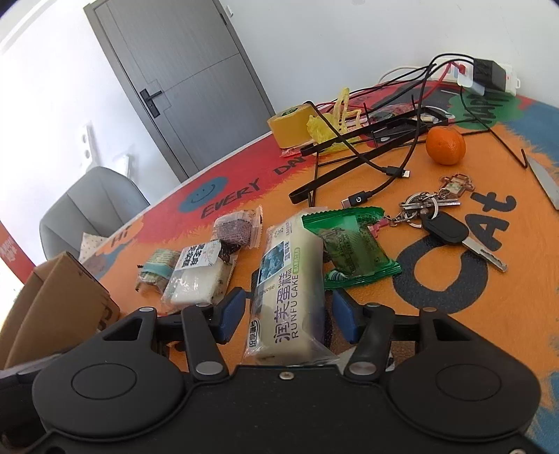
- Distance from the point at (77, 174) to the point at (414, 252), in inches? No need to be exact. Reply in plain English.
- approx 82 inches
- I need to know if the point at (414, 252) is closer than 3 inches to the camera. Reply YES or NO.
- NO
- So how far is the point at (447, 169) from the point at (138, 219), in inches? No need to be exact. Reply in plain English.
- Somewhere around 20 inches.
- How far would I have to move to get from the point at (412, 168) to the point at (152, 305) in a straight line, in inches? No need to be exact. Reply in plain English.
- Close to 12 inches.
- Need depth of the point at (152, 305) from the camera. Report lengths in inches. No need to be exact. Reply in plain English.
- About 9 inches from the camera.
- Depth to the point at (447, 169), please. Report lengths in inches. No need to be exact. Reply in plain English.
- Roughly 8 inches.
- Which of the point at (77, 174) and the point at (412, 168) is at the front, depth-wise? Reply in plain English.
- It's the point at (412, 168).
